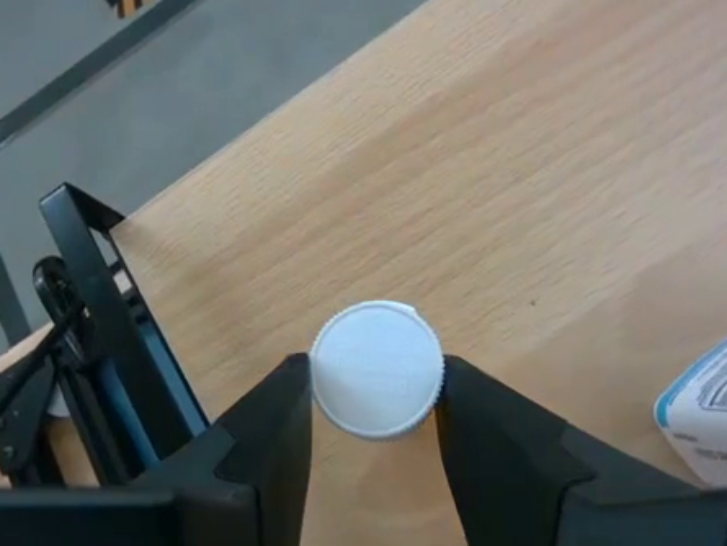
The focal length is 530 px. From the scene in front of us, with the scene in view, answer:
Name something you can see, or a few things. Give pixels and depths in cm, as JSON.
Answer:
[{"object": "white-capped bottle", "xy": [374, 368], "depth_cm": 10.1}]

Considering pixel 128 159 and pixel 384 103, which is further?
pixel 128 159

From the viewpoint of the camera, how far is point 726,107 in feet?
0.540

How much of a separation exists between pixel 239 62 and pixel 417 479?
137.1 cm

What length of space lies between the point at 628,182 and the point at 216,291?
0.439 feet

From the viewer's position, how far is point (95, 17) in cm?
145.9

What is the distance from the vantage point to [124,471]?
302 mm

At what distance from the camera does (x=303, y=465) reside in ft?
0.282

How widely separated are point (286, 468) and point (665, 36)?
0.177 metres

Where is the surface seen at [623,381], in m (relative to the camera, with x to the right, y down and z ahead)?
(0.072, 0.030, 0.152)

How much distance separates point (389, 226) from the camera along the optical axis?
17.2 cm

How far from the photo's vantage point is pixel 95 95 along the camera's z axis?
1.400 meters

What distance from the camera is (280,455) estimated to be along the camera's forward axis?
67mm

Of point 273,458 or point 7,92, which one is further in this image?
point 7,92

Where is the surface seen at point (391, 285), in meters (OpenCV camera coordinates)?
(0.008, 0.004, 0.168)

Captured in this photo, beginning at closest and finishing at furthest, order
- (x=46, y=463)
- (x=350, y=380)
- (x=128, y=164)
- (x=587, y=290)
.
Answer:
(x=350, y=380), (x=587, y=290), (x=46, y=463), (x=128, y=164)

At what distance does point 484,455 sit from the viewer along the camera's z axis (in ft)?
0.261

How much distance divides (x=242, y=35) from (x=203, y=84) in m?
0.162
